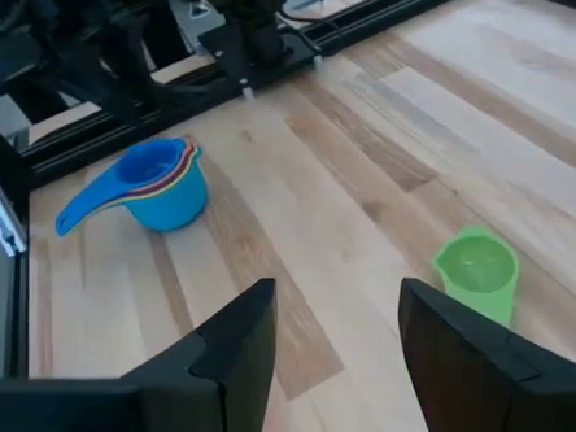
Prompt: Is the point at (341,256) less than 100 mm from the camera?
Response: No

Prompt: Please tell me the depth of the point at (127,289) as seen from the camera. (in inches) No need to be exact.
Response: 15 in

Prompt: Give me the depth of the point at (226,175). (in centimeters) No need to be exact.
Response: 47 cm

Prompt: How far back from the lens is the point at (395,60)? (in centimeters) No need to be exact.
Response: 55 cm

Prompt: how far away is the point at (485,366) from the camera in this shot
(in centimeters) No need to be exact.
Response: 6 cm

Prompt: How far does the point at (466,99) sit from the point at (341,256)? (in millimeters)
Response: 245 mm

